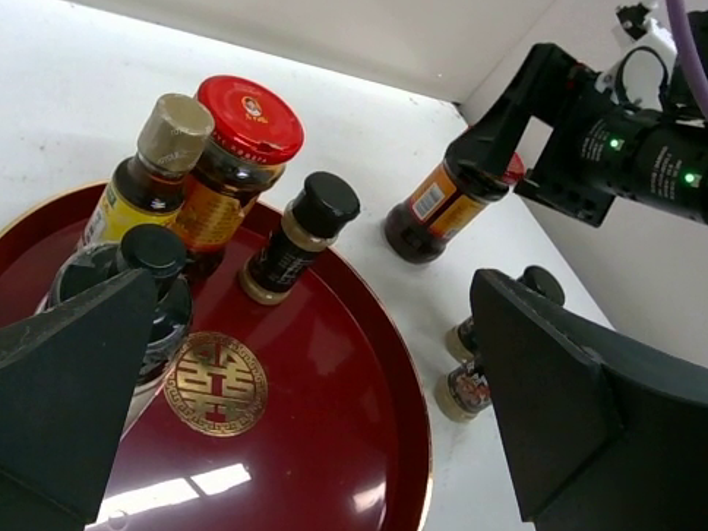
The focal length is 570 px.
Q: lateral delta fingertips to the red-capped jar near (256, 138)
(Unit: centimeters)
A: 3.4 cm to the left
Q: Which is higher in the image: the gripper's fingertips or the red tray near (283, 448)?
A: the gripper's fingertips
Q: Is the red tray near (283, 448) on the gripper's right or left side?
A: left
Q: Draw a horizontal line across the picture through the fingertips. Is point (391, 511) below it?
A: yep
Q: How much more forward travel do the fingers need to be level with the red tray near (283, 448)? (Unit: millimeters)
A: 32 mm
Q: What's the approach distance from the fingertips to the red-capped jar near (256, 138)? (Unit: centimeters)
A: 14.6 cm
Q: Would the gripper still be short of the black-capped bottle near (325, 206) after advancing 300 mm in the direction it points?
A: nope
